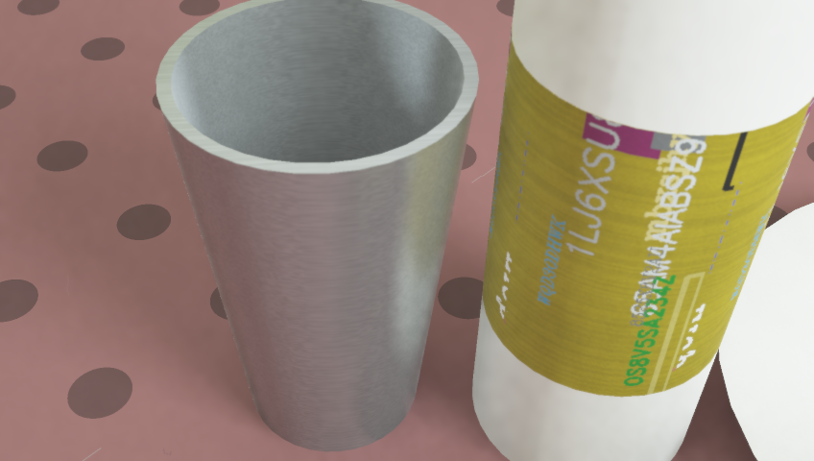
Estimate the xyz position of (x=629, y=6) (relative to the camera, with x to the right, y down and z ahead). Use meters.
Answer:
(0.036, -0.036, 0.153)

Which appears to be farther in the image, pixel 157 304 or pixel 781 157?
pixel 157 304

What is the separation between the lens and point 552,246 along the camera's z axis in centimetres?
19.4

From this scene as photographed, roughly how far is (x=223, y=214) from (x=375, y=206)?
0.03 m

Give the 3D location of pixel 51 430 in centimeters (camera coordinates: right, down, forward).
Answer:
(-9.5, 5.4, 25.4)

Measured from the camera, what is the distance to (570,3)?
16.0 cm

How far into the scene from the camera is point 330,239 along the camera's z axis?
186mm

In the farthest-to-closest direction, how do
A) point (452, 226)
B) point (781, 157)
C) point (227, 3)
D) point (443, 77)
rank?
point (227, 3) > point (452, 226) > point (443, 77) > point (781, 157)

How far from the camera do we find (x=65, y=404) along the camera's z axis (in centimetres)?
26.0

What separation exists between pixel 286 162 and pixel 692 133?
7.3 cm

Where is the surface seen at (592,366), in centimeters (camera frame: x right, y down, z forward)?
(4.1, 3.0, 21.1)

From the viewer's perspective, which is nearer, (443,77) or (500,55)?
(443,77)

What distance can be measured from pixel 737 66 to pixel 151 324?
7.46 inches

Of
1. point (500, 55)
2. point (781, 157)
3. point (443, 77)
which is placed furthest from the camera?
point (500, 55)

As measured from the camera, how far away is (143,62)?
382 millimetres

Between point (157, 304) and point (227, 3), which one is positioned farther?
point (227, 3)

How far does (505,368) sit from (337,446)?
0.168 feet

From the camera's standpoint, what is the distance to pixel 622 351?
0.21 m

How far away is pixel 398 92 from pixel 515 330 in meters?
0.06

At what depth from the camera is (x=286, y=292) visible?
0.20 metres

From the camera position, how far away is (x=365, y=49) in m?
0.23

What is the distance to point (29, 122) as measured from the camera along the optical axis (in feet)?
1.16

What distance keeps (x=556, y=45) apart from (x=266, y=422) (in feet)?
0.45
